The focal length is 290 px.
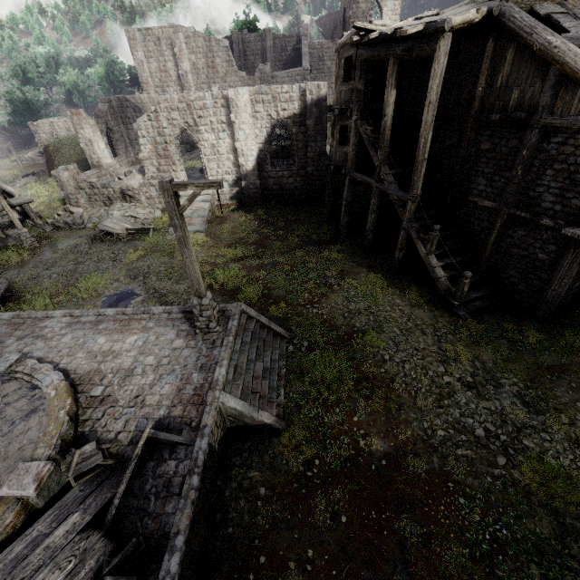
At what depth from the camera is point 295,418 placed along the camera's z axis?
8.39 metres

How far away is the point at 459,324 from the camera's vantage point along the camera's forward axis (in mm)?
11156

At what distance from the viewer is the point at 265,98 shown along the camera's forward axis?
18922 mm

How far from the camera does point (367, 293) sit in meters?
13.2

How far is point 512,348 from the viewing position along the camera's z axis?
10047mm

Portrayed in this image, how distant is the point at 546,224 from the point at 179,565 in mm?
13490

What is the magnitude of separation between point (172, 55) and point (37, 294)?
108 ft

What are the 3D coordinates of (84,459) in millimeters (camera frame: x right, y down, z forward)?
(-4275, 3520, 6039)

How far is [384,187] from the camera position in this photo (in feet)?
44.1

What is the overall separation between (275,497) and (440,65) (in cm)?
1389

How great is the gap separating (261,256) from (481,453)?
536 inches

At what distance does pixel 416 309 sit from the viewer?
12141 millimetres

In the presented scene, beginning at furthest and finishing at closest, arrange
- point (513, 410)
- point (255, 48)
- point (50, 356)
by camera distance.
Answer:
point (255, 48) > point (50, 356) > point (513, 410)

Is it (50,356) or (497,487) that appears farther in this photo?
(50,356)

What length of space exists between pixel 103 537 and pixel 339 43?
19379mm

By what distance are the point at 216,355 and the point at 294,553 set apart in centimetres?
501

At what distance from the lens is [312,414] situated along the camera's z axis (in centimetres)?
859

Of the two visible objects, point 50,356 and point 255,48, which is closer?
point 50,356

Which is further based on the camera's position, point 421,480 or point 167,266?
point 167,266

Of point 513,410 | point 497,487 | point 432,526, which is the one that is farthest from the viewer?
point 513,410

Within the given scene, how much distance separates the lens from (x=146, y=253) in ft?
57.4

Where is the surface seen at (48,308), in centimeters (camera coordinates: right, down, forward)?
(-1133, 87, 1361)

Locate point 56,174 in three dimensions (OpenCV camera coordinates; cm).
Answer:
(-1754, -868, 2180)
